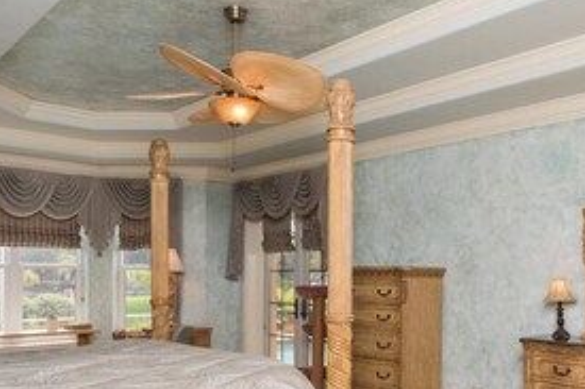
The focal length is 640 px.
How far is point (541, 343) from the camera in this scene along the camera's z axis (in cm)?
378

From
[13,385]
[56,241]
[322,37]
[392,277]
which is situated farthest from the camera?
[56,241]

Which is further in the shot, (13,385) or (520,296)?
(520,296)

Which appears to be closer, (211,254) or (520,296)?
(520,296)

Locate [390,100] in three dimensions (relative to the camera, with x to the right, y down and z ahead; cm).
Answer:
(73, -66, 472)

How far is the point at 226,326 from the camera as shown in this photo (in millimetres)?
7180

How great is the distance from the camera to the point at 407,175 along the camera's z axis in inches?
213

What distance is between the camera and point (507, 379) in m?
4.44

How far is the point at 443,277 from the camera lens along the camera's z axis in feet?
16.4

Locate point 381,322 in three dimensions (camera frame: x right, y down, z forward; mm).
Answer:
(702, 1002, 4847)

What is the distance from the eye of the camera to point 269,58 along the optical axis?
3012 mm

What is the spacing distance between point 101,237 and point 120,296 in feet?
2.25

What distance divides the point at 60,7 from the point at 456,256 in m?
3.18

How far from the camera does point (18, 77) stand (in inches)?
196

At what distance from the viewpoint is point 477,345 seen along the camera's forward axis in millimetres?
4686

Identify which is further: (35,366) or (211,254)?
(211,254)

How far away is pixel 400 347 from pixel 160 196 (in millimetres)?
2047

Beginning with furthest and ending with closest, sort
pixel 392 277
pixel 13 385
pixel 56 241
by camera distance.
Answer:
pixel 56 241, pixel 392 277, pixel 13 385

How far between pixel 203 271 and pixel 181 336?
1.24 m

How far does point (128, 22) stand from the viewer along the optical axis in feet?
12.9

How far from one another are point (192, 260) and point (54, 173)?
1639mm

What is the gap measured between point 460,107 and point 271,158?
2524 mm

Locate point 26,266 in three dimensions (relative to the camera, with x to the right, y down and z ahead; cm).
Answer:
(-264, 76, 666)
